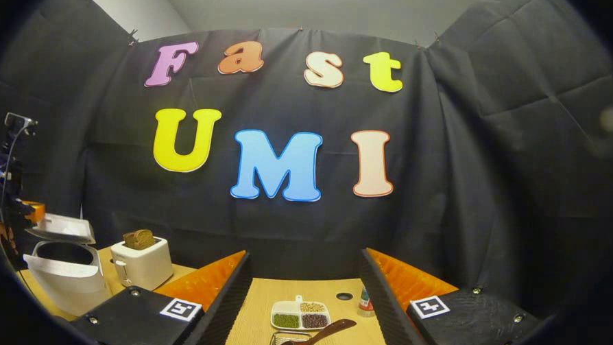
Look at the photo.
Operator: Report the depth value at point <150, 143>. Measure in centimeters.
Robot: 83.5cm
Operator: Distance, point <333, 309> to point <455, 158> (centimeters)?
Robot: 75.2cm
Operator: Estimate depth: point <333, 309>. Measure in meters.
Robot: 0.535m
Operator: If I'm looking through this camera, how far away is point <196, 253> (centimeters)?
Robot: 80.4cm
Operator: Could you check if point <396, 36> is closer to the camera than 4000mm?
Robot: yes
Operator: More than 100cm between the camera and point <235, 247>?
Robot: no
